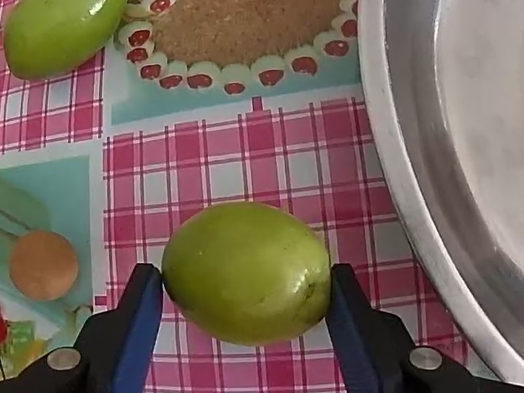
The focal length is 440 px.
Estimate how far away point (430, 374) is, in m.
0.07
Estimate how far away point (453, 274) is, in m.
0.10
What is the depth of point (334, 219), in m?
0.14
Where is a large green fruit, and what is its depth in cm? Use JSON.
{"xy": [244, 272], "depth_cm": 10.2}
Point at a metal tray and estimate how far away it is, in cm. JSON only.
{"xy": [457, 98], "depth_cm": 13.3}
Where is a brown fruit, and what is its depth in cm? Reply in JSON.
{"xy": [43, 265], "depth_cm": 14.1}
